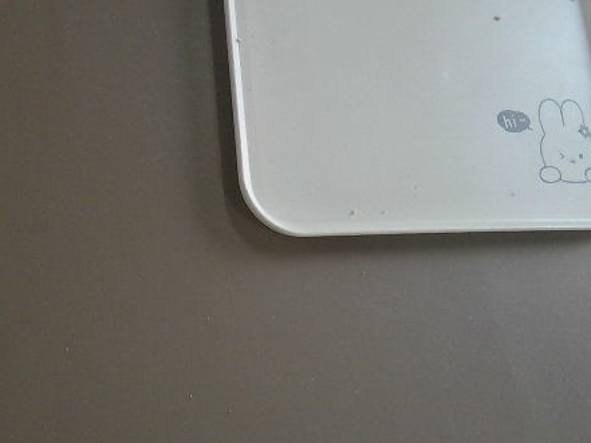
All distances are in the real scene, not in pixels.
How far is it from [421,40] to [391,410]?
24.0 centimetres

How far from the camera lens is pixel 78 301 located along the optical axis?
30.2cm

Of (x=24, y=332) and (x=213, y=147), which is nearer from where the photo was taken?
(x=24, y=332)

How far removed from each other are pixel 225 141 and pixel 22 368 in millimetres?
158

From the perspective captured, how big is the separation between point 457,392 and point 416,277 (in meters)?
0.072

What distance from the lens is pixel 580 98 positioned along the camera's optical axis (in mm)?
463

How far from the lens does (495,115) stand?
0.428m

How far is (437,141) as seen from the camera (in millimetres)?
405

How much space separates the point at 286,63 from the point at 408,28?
9.6 cm

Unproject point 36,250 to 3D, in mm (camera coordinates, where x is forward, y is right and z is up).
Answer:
(301, -125, -14)

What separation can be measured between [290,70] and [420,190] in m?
0.109

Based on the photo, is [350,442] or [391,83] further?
[391,83]

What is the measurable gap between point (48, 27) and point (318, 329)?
0.709 feet

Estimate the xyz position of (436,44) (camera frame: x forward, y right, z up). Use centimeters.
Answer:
(42.4, 9.4, 11.9)

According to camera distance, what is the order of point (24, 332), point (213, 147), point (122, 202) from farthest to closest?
point (213, 147) > point (122, 202) > point (24, 332)

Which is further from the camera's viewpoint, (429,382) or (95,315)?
(429,382)

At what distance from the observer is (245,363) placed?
1.066ft

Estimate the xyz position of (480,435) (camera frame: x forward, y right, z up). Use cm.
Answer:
(36.6, 11.0, -12.7)

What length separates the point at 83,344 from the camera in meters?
0.298

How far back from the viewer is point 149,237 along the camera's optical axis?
32.2 centimetres

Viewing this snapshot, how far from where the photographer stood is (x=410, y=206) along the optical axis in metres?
0.385

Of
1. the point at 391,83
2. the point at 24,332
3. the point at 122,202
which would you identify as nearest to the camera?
the point at 24,332

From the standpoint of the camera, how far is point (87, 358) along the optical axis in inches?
11.71
